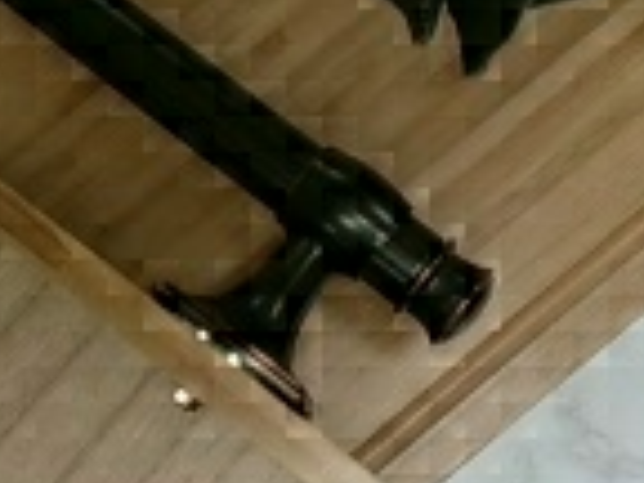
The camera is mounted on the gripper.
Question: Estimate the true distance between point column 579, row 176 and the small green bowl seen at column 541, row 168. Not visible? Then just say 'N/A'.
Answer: N/A

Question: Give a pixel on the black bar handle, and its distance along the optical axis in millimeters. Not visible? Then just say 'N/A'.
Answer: column 109, row 46, 372 mm

